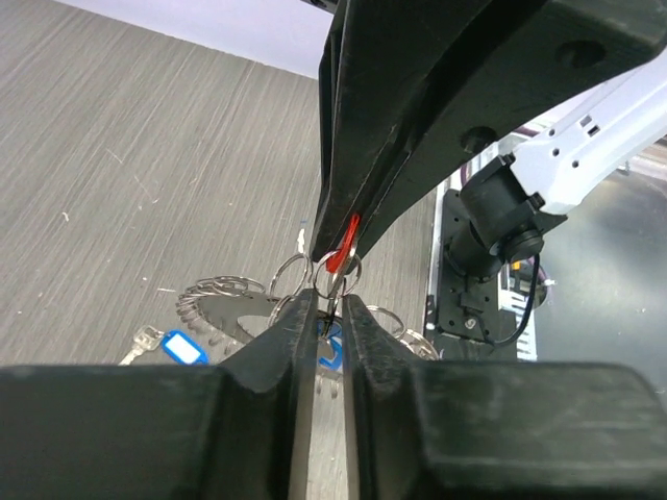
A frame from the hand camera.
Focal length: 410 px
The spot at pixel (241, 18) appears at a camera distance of 0.608 m.
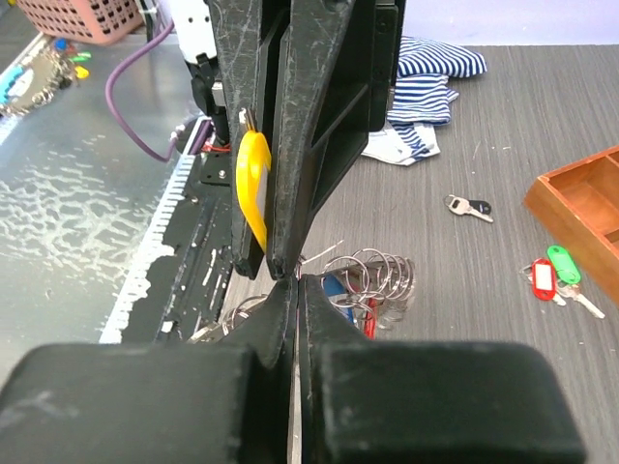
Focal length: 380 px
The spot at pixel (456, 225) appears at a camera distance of 0.461 m.
